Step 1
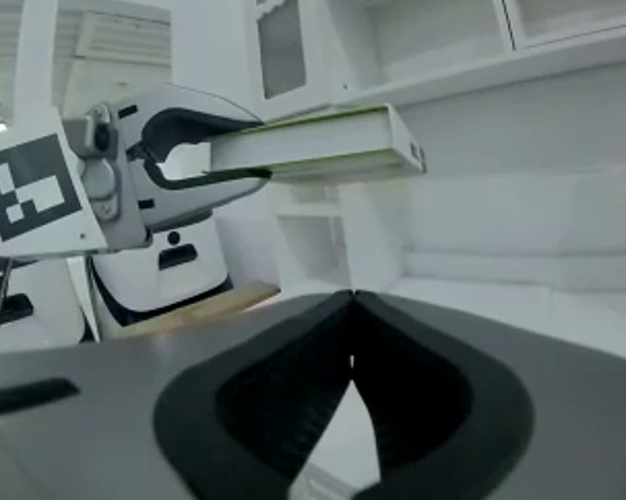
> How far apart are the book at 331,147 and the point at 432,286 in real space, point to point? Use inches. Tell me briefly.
Close to 28.4 in.
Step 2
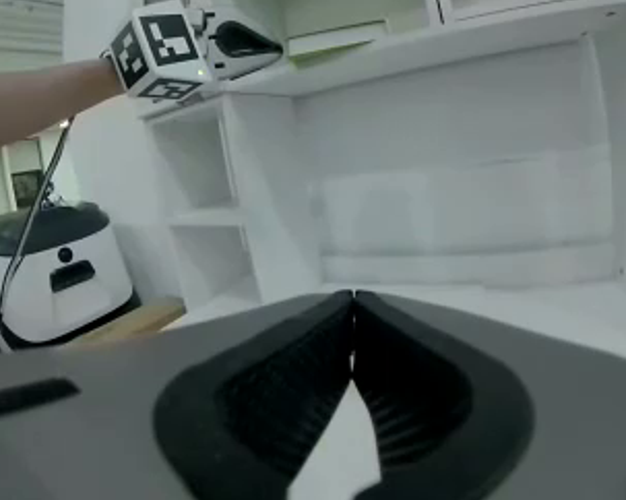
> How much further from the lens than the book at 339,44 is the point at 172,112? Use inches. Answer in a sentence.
The point at 172,112 is 9.9 in farther back.
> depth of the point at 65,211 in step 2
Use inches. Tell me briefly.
About 41.5 in.
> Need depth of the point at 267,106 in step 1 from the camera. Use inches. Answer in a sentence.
The point at 267,106 in step 1 sits about 31.4 in away.
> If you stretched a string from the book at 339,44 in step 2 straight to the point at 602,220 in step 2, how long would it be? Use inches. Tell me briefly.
~25.0 in
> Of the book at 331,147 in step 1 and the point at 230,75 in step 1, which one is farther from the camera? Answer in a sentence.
The point at 230,75 in step 1 is farther.
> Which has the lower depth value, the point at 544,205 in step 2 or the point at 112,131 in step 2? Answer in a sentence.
The closer one is the point at 544,205 in step 2.
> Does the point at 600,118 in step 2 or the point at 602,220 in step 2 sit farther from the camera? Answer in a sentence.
The point at 602,220 in step 2 is farther.
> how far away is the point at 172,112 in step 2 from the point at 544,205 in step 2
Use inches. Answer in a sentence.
It comes to 33.0 in.
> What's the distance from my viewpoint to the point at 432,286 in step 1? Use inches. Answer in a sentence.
That's 32.9 in.
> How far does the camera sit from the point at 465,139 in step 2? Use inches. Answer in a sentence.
The camera is 22.7 in from the point at 465,139 in step 2.
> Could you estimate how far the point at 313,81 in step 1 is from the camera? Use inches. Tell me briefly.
Somewhere near 25.9 in.
